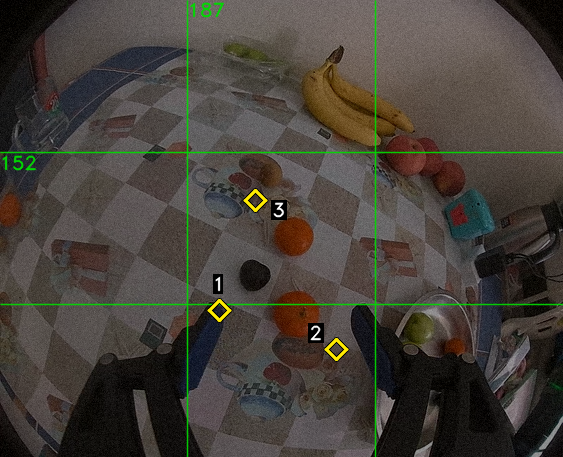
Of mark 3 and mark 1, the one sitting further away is mark 3.
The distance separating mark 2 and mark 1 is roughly 14.9 centimetres.
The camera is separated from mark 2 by 19.8 centimetres.
